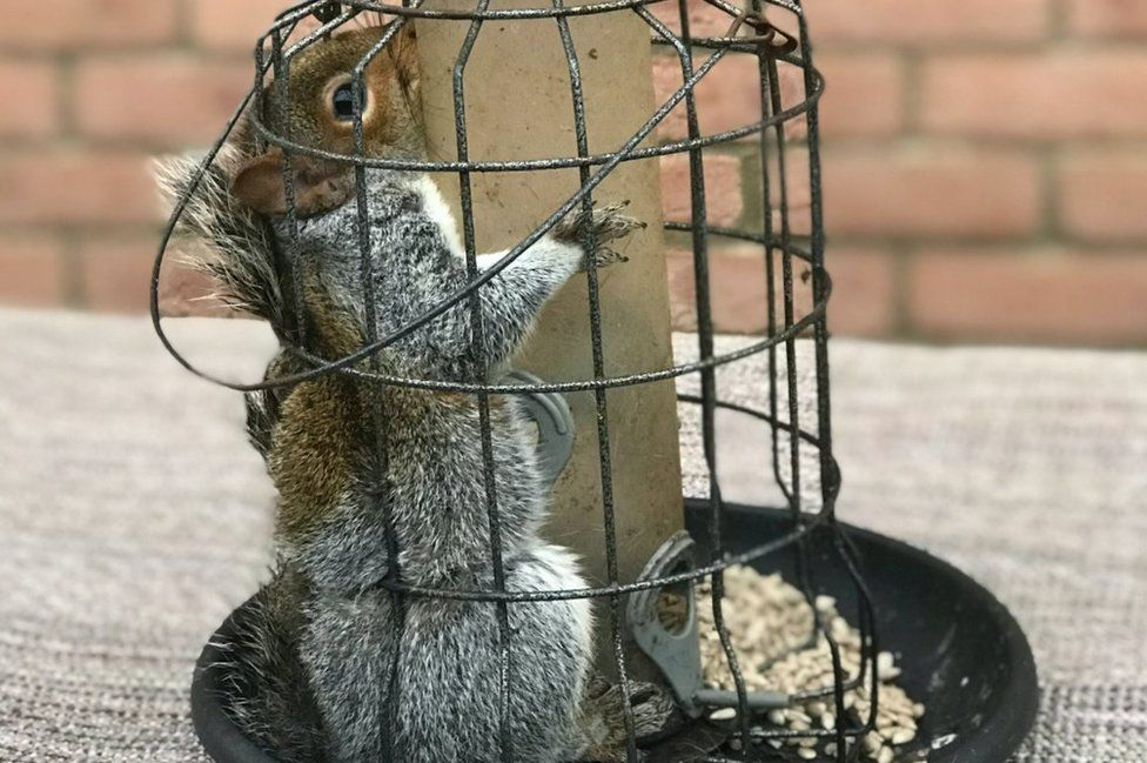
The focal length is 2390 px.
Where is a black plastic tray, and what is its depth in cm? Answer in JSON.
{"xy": [909, 620], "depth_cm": 87.0}
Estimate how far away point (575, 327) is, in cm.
79.7
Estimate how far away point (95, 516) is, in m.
1.102
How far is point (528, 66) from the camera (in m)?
0.766
